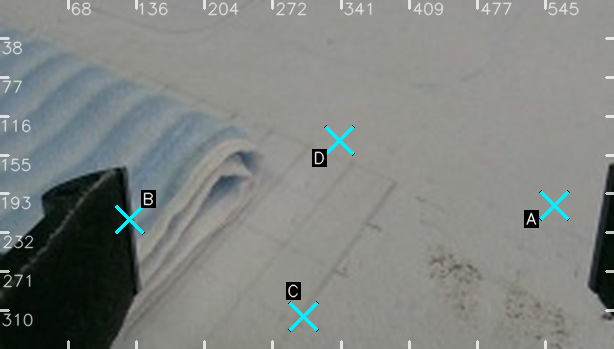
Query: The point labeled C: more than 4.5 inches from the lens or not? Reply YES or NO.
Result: YES.
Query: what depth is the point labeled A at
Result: 8.4 inches.
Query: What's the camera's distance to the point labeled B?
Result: 4.1 inches.
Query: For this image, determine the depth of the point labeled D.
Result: 9.4 inches.
